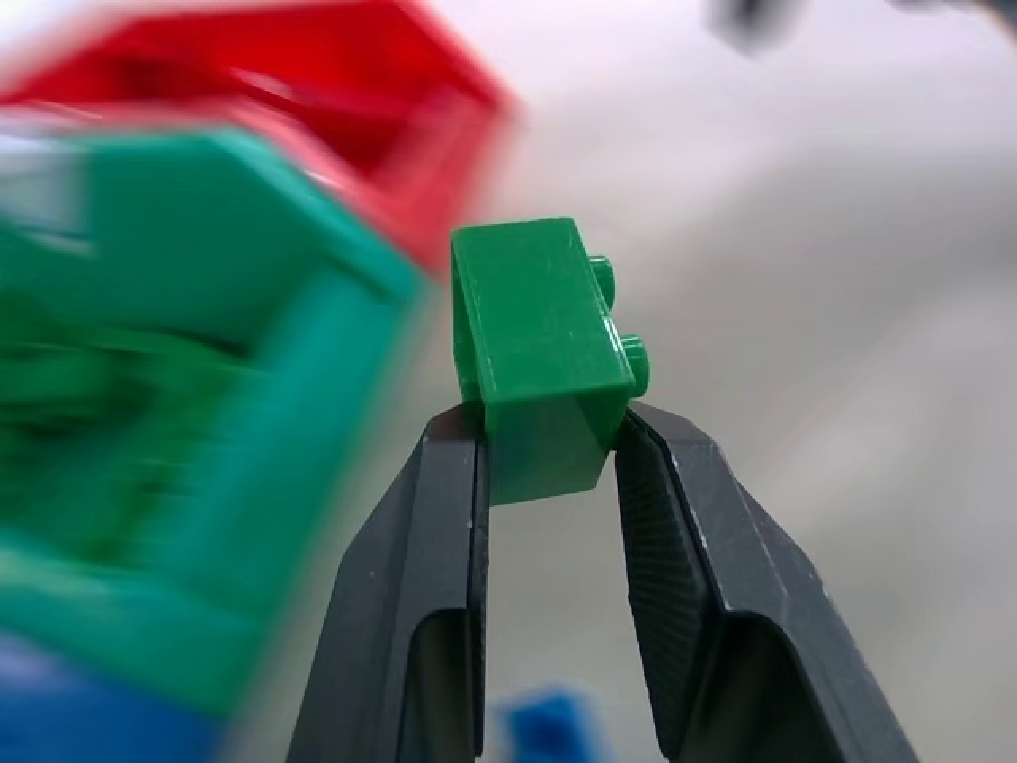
Question: Tell me the width of the green block at (542, 353) in the real world. Tell me briefly.
Answer: Somewhere near 2.7 cm.

Question: Quick question, how long is the green block at (542, 353)? Tell me briefly.
Answer: Roughly 4.5 cm at its longest.

